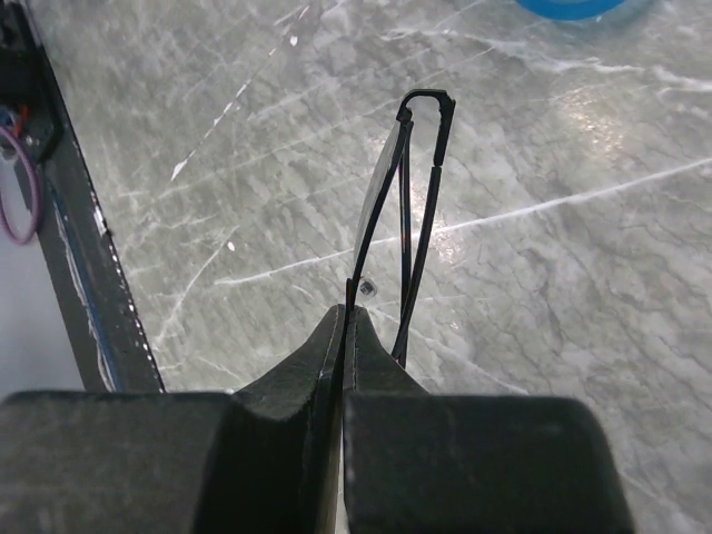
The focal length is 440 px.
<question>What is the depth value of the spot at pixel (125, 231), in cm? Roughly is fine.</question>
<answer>39cm.</answer>
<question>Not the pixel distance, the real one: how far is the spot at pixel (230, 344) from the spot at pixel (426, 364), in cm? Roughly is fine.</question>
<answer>15cm.</answer>
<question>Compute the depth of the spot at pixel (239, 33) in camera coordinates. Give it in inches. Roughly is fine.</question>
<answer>12in.</answer>
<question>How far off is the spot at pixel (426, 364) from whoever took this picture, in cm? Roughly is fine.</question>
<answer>23cm.</answer>
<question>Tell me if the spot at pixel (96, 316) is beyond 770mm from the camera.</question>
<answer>No.</answer>
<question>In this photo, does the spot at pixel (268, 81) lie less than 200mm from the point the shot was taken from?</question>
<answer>No.</answer>
